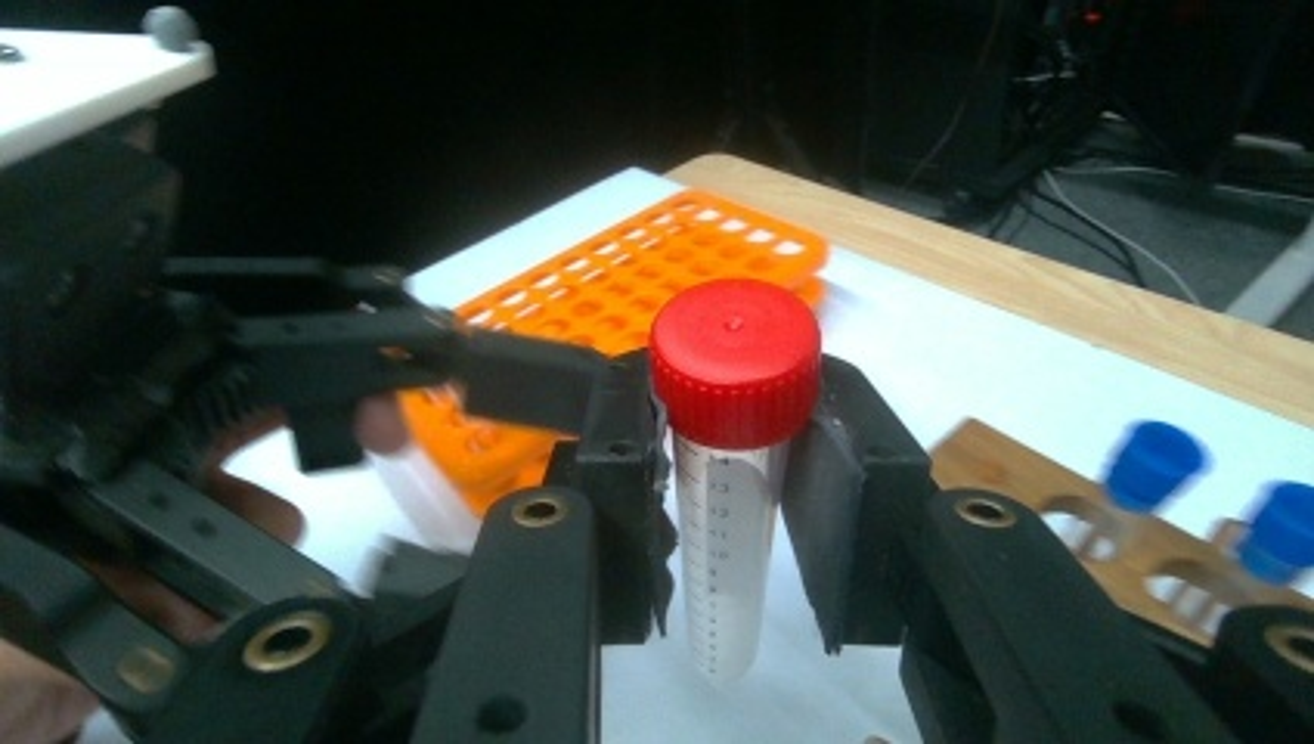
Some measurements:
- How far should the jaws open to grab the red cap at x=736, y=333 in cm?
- 1.9cm
